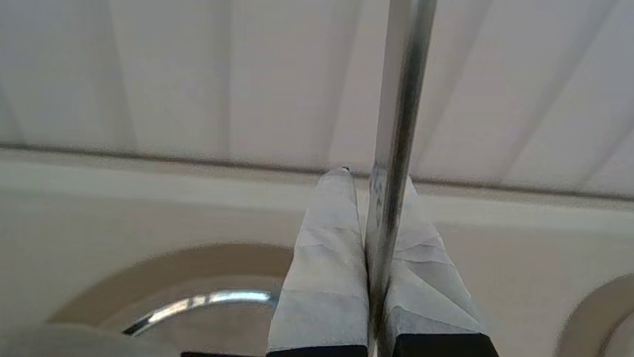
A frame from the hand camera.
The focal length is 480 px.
Find the distance between the point at [546, 166] and the camera. Measure in metres.

Depth: 0.403 m.

From where this photo was taken, how far away is the point at [157, 215] (metres)?

0.385 m.

Any idea how far the point at [546, 166] is from the point at [144, 276] (metres)?

Straight line: 0.338 m.

If I'm looking through this camera, how far away is the point at [214, 16] (metres)?

The depth is 0.310 m.

